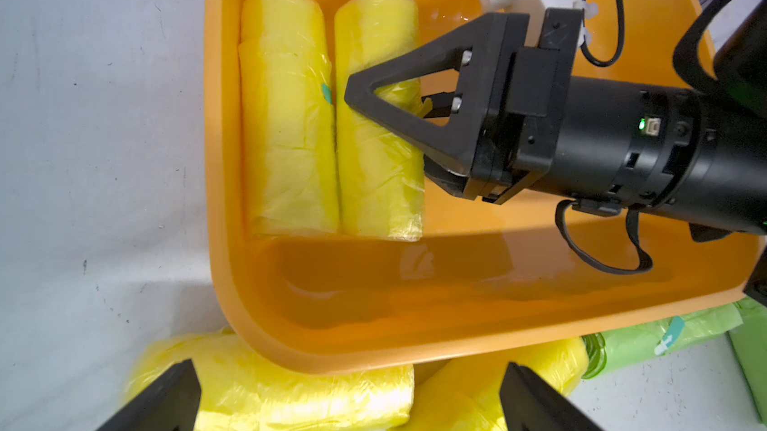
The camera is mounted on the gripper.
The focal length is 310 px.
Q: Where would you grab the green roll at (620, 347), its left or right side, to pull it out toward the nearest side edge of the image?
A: right
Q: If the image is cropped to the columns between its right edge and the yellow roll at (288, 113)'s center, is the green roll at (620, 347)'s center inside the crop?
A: yes
